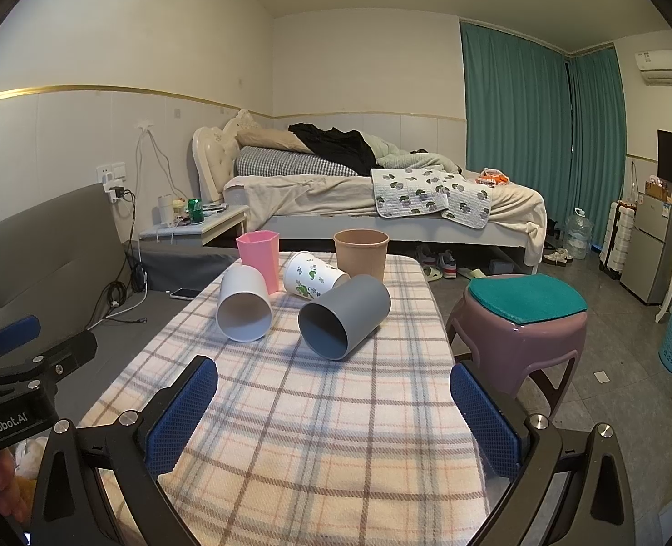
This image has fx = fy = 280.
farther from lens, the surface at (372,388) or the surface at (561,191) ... the surface at (561,191)
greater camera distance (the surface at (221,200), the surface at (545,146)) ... the surface at (545,146)
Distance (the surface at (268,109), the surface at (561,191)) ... 3.59 meters
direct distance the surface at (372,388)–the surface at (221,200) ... 1.64 meters
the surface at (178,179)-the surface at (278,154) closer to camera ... the surface at (178,179)
